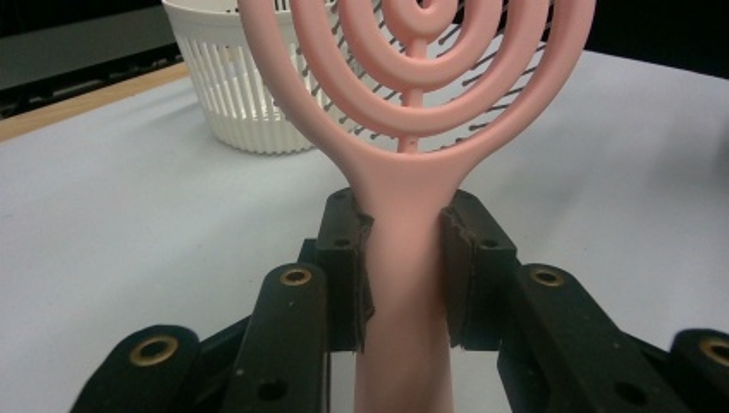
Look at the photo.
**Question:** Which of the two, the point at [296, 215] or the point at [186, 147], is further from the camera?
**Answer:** point at [186, 147]

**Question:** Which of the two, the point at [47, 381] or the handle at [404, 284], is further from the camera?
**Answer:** point at [47, 381]

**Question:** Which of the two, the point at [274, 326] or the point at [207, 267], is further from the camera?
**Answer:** point at [207, 267]

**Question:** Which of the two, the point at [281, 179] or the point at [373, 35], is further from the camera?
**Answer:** point at [281, 179]

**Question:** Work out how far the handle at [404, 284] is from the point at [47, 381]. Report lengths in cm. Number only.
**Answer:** 17

